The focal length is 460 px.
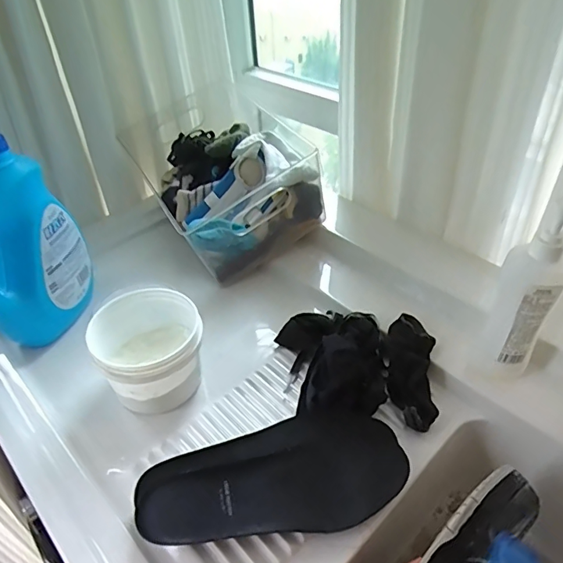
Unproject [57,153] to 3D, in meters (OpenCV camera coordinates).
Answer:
(-0.372, -0.213, 0.765)

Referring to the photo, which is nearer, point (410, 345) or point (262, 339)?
point (410, 345)

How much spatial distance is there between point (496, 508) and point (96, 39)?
77.9 cm

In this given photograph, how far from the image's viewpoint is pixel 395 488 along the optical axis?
459mm

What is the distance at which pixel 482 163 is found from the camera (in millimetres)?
590

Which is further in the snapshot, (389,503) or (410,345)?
(410,345)

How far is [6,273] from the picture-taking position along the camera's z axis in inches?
23.64

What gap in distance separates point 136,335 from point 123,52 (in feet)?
1.499

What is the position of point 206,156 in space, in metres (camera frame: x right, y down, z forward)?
(-0.125, -0.208, 0.766)

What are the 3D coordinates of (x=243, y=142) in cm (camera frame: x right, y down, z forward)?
(-6.0, -21.8, 72.5)

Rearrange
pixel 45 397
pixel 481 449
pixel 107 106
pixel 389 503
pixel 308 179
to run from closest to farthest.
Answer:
pixel 389 503
pixel 481 449
pixel 45 397
pixel 308 179
pixel 107 106

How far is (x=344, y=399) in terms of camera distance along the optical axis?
0.515m

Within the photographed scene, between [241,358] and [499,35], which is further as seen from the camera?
[241,358]

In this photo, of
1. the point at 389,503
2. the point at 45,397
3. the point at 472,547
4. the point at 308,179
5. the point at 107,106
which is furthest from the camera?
the point at 107,106

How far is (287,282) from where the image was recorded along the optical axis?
771mm

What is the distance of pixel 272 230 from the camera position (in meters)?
0.697

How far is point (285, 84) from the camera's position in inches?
45.78

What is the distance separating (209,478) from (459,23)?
55.7 centimetres

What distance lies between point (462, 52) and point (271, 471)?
1.673ft

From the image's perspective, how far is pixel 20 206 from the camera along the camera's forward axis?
0.560 m

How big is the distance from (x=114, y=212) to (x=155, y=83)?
0.837 feet

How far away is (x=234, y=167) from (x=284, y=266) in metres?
0.176

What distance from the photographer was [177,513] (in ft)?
1.370
